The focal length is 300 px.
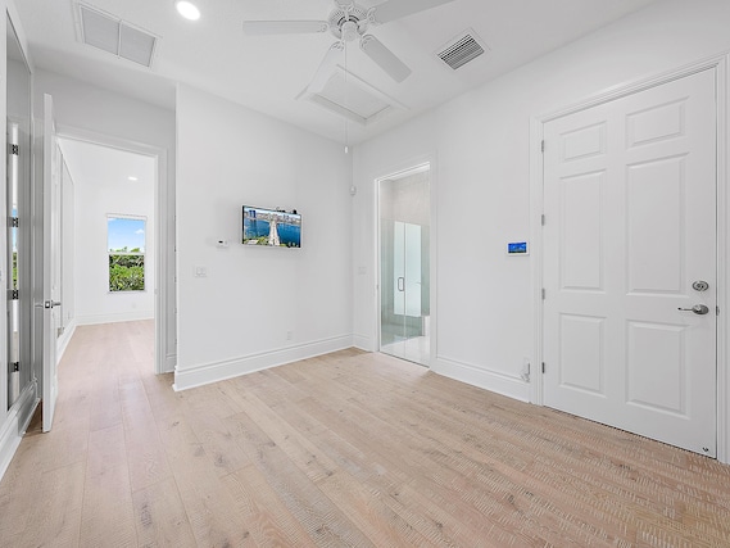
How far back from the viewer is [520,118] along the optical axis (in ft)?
9.46

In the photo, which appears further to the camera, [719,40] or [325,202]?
[325,202]

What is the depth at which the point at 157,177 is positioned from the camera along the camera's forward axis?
338 cm

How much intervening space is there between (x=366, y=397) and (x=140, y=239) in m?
7.03

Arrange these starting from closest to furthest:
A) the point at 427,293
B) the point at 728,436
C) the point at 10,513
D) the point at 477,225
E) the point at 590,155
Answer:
the point at 10,513
the point at 728,436
the point at 590,155
the point at 477,225
the point at 427,293

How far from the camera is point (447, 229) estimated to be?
3459 mm

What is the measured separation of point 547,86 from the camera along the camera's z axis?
2.71 meters

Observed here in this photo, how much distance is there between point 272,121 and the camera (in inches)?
145

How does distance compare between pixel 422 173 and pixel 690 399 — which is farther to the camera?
pixel 422 173

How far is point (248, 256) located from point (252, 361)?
1224 millimetres

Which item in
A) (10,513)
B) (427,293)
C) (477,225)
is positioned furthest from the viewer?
(427,293)

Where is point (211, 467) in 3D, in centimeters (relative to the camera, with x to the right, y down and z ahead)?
(-94, 118, 181)

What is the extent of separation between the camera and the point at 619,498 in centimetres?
168

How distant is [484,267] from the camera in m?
3.15

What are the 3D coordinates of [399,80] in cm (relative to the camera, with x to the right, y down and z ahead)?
(24, -140, 222)

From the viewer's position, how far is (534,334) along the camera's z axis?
110 inches

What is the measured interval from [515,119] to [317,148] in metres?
2.44

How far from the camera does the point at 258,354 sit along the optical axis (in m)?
3.54

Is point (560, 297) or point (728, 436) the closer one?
point (728, 436)

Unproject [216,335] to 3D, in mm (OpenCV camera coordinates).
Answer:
(-1619, 666, 3208)

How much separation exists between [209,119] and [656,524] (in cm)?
444

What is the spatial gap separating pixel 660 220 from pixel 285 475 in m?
2.99

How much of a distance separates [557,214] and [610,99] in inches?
34.9
